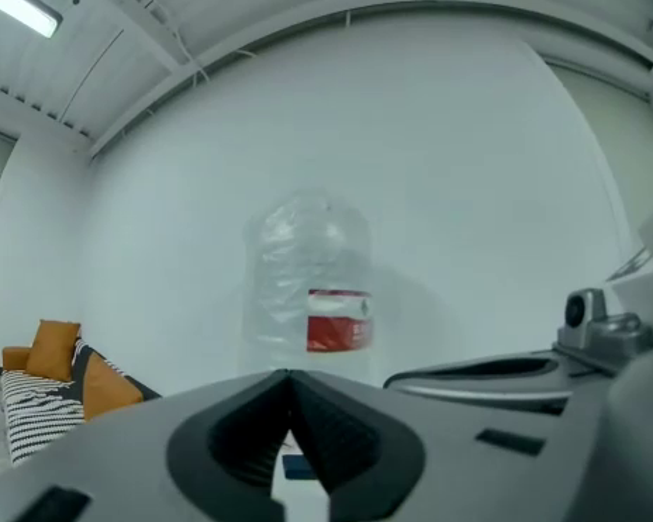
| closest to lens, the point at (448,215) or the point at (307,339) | point at (307,339) |
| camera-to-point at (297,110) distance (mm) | 819 |
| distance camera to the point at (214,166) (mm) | 882 |
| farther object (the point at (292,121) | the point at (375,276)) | point at (292,121) |
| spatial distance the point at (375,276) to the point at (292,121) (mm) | 729 |
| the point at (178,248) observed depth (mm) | 835 |
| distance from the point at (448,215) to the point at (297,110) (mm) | 744 |
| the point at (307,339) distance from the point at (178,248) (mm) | 856 |
